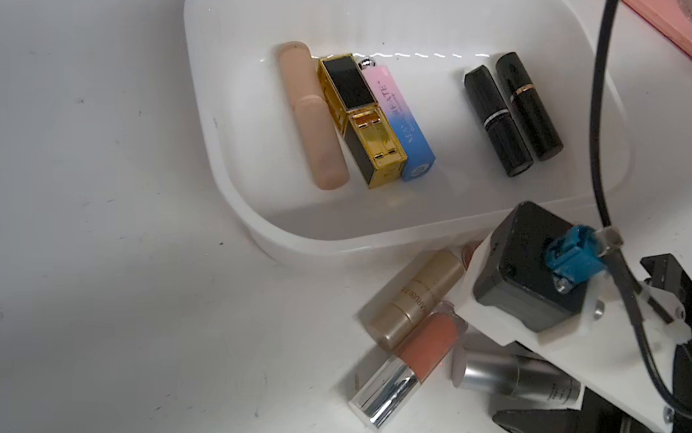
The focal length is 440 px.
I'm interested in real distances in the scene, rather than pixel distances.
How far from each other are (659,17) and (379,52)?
0.295 metres

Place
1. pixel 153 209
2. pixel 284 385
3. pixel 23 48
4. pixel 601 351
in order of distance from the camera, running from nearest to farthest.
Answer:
pixel 601 351 < pixel 284 385 < pixel 153 209 < pixel 23 48

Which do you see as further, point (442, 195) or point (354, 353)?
point (442, 195)

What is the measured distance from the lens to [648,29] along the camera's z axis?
402 millimetres

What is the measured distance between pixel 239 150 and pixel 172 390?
12.8 centimetres

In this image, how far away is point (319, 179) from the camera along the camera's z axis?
10.60 inches

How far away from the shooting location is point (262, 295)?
0.819ft

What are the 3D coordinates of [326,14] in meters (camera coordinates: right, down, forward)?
(-0.008, -0.115, 0.292)

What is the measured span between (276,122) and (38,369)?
166 millimetres

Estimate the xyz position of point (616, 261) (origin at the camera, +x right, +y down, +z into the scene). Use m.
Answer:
(0.089, 0.013, 0.129)

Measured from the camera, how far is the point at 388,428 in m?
0.229

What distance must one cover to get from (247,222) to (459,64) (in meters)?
0.217

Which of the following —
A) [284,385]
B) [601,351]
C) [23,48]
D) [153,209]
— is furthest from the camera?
[23,48]

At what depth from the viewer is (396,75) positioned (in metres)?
0.321

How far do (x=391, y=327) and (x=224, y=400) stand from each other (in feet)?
0.289

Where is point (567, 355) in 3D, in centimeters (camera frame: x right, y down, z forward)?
(7.8, 4.6, 14.1)

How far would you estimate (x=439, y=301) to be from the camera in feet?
0.819

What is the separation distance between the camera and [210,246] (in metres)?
0.257

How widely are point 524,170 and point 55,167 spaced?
27.3 cm

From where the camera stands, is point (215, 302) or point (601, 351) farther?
point (215, 302)

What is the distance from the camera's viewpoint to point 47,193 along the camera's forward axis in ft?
0.847

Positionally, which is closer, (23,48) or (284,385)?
(284,385)

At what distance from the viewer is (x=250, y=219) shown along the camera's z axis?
19.9 centimetres
